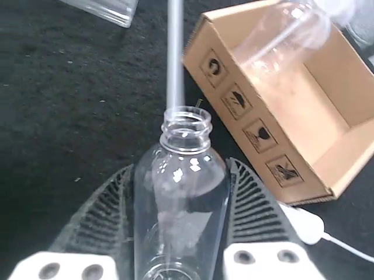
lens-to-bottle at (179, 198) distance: 108 mm
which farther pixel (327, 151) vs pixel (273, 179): pixel (327, 151)
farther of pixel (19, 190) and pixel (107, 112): pixel (107, 112)
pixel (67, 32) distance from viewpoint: 205 mm
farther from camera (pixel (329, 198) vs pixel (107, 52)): pixel (107, 52)
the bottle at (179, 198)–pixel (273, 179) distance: 124 mm
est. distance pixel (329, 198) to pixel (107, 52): 195 mm
